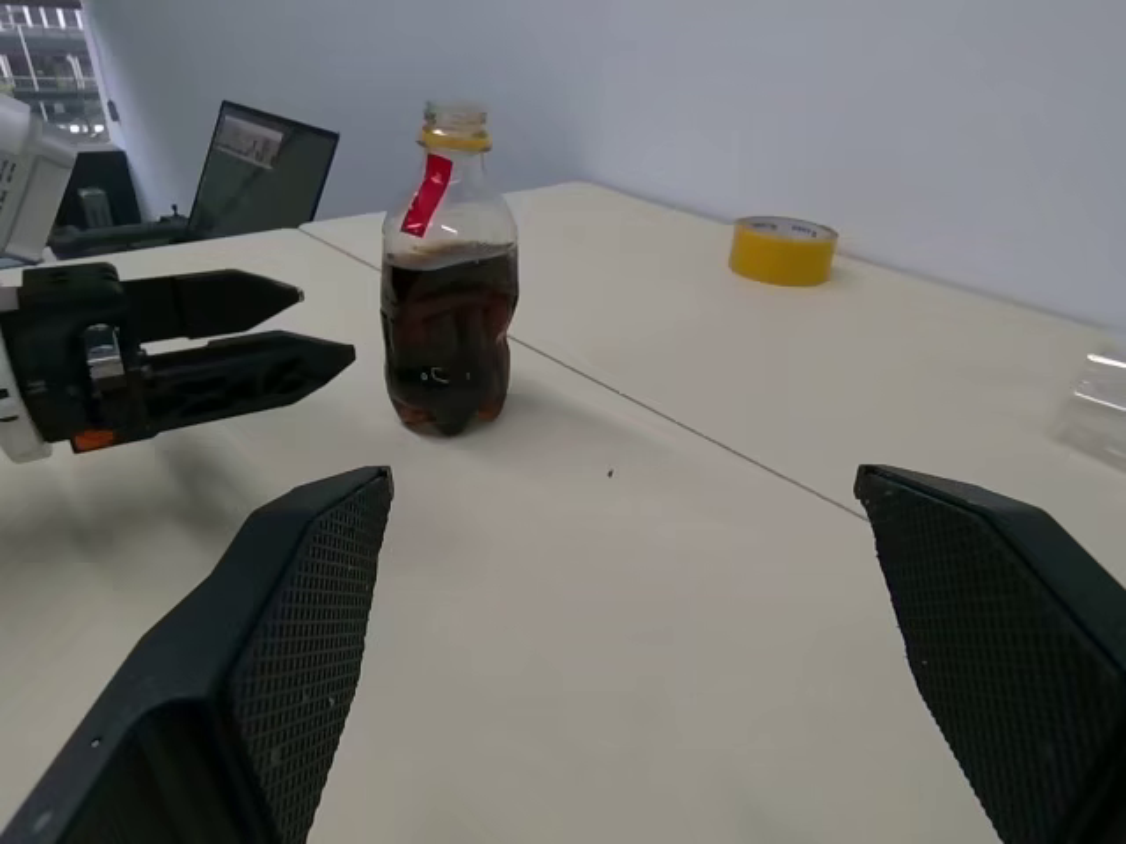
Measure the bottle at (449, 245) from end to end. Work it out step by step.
Real span: about 15.5 cm
Edges: (449, 104), (449, 435)
Apparent span = 435 - 104 = 331 px
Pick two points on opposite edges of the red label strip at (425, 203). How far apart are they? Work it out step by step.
Real span: about 3.7 cm
Edges: (414, 234), (443, 156)
Apparent span = sqrt((443 - 414)^2 + (234 - 156)^2) = 83 px
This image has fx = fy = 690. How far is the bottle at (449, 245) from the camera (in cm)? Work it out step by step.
Depth = focal length * real span / apparent span = 690 * 15.5 / 331 = 32.3 cm
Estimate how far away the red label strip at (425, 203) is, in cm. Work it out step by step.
Depth = focal length * real span / apparent span = 690 * 3.7 / 83 = 30.8 cm
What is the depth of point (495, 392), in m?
0.358
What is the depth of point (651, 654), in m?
0.239
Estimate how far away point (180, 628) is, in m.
0.062
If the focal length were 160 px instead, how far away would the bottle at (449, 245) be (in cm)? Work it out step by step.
Depth = focal length * real span / apparent span = 160 * 15.5 / 331 = 7.5 cm
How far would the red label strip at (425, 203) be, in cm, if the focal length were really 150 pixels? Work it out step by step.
Depth = focal length * real span / apparent span = 150 * 3.7 / 83 = 6.7 cm
